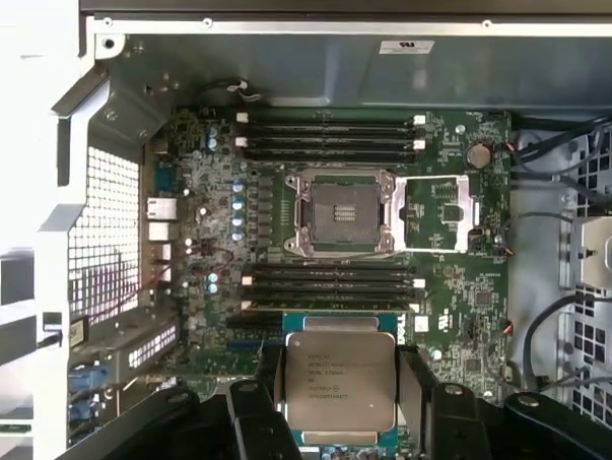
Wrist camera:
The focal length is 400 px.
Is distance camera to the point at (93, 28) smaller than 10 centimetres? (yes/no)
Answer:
No
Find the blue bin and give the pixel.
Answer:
This photo doesn't show any blue bin.
